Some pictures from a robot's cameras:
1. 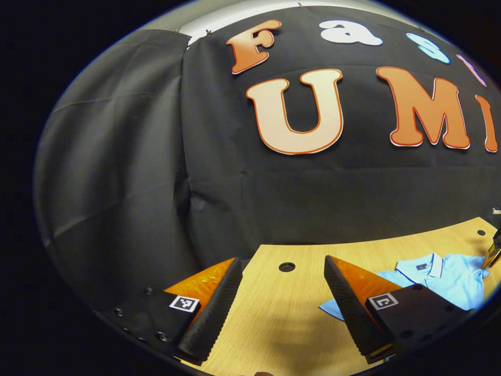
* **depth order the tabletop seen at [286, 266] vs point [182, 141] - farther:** point [182, 141]
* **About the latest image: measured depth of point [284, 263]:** 48.9 cm
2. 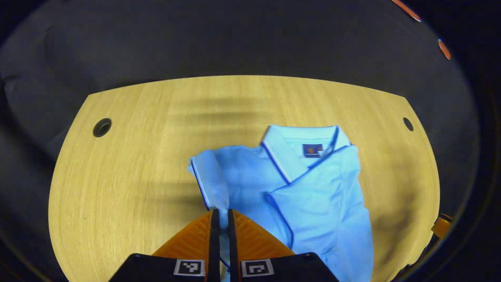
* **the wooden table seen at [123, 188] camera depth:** 21.5 cm
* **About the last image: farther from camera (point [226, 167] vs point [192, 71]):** point [192, 71]
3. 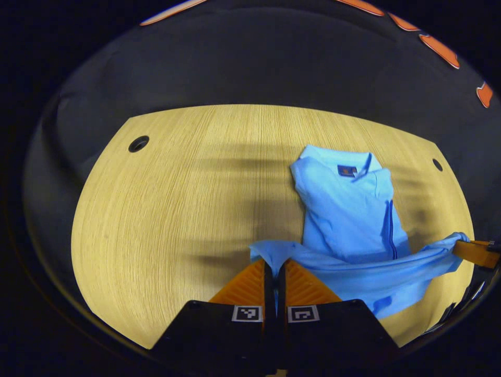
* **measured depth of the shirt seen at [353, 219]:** 19.9 cm
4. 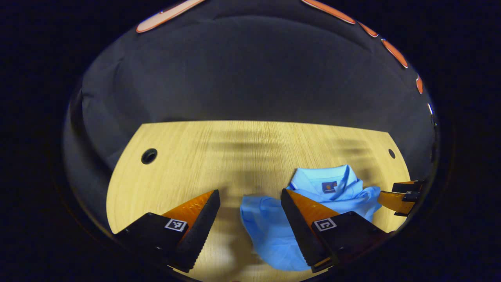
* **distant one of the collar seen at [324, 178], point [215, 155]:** point [215, 155]
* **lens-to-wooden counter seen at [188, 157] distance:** 26.3 cm
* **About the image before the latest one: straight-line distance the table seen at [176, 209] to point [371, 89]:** 50.3 cm
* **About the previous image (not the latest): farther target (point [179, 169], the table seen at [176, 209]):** point [179, 169]
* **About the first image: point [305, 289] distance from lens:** 34.8 cm
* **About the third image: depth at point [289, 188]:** 24.3 cm
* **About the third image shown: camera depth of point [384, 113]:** 30.8 cm
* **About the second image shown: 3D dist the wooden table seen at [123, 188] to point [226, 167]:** 18.6 cm
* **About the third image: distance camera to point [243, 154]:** 28.5 cm
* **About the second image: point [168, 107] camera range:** 31.5 cm
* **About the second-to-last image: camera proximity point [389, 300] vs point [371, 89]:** point [389, 300]
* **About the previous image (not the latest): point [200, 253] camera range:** 20.4 cm
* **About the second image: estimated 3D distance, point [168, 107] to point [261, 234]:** 31.9 cm
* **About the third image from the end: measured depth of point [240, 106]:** 32.3 cm
